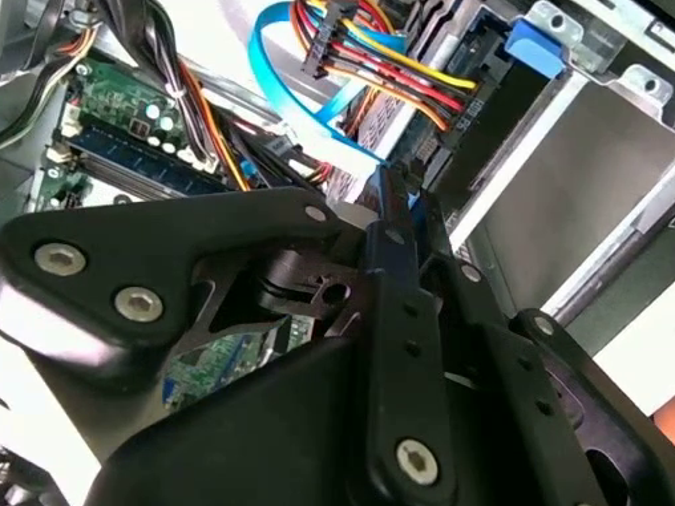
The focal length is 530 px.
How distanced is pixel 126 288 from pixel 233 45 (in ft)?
0.860

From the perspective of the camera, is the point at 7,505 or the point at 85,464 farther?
the point at 7,505

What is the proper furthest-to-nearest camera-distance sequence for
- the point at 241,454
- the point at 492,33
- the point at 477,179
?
the point at 477,179, the point at 492,33, the point at 241,454

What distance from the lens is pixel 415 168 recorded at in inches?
6.64

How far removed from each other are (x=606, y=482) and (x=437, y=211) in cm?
7.8

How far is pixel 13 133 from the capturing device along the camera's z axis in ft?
1.022

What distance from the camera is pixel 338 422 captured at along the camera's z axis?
0.243 feet

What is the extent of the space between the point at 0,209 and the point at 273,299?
0.943 feet

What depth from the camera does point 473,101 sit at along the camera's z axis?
0.152m

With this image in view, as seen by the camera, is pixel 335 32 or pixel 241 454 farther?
pixel 335 32

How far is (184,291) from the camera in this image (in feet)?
0.252

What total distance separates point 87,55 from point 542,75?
9.99 inches

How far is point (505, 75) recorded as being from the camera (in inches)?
6.12

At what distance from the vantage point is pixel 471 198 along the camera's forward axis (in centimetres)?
18.0

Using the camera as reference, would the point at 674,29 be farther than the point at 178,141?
No

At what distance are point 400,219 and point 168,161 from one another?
22.2 centimetres

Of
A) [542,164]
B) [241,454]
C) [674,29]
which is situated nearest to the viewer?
[241,454]

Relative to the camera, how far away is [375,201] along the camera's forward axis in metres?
0.140

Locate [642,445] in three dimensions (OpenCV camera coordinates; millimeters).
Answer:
(54, 34, 91)

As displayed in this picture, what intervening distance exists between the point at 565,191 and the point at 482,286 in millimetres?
145

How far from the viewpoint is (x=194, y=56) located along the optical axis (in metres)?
0.305

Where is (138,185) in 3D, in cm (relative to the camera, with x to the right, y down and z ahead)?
(-11.6, -4.0, 31.2)

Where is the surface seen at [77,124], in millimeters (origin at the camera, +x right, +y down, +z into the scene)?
(-146, -73, 301)
